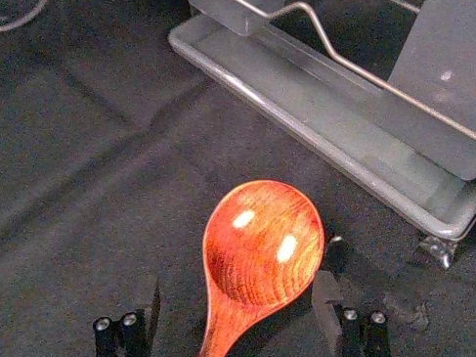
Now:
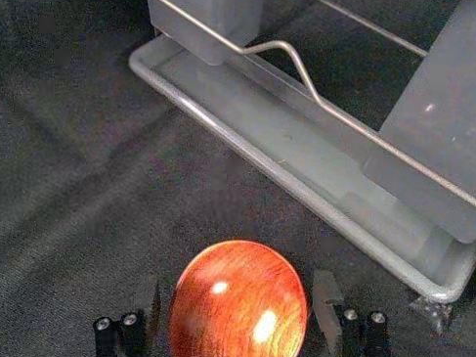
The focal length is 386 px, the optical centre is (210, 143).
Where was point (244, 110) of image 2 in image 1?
[271, 79]
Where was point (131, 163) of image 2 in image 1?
[170, 124]
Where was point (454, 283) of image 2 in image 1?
[460, 220]
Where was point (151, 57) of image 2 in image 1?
[188, 34]
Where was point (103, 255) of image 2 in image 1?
[146, 198]
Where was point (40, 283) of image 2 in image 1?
[94, 219]
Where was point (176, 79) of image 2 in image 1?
[210, 53]
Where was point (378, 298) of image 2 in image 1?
[391, 239]
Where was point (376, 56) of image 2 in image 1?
[397, 33]
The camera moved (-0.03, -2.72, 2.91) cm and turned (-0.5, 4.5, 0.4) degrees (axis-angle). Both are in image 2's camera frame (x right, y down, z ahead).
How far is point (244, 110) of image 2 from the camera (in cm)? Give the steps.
Same point in image 1: (271, 79)
Lens distortion: small
Without the rotation = (271, 79) rotated by (0.5, -4.5, -0.4) degrees = (240, 76)
Parallax in y = 76 − 110 = -34 px
Pixels from centre = 76 − 143 = -67 px
Depth = (focal length × move down − pixels from centre × move ahead) ÷ parallax = (386 × (-2.72) − (-67) × 2.91) ÷ (-34) = (-1049.92 − (-194.97)) ÷ (-34) = -854.95 ÷ (-34) = 25.1 cm
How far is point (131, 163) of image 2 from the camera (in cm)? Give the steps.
Same point in image 1: (170, 124)
Lens distortion: small
Without the rotation = (170, 124) rotated by (0.5, -4.5, -0.4) degrees = (139, 121)
Parallax in y = 121 − 163 = -42 px
Pixels from centre = 121 − 143 = -22 px
Depth = (focal length × move down − pixels from centre × move ahead) ÷ parallax = (386 × (-2.72) − (-22) × 2.91) ÷ (-42) = (-1049.92 − (-64.02)) ÷ (-42) = -985.9 ÷ (-42) = 23.5 cm
